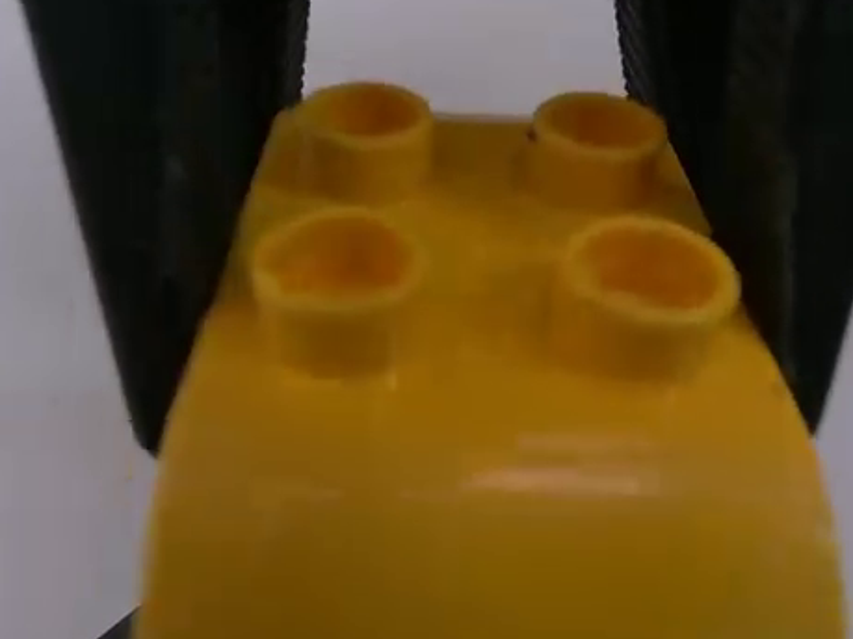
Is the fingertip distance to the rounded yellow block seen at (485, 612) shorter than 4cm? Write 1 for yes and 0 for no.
0
